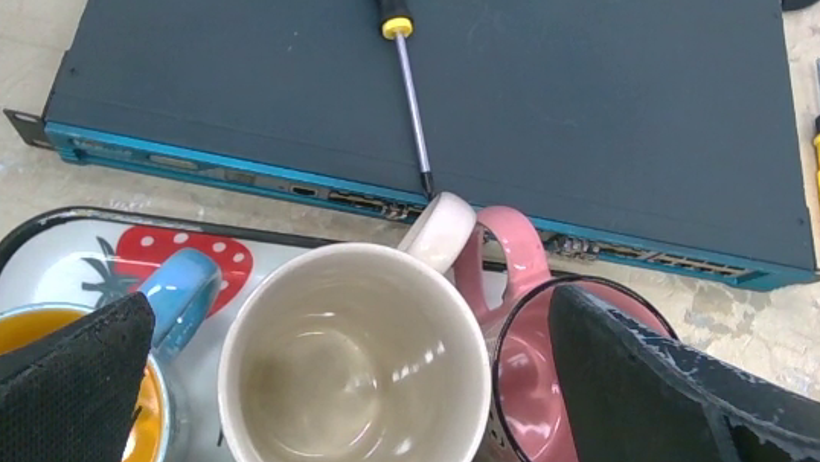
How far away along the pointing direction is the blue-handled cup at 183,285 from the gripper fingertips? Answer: 6.3 centimetres
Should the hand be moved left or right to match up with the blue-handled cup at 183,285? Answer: left
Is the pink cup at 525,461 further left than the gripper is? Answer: no
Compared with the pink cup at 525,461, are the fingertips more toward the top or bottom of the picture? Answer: top
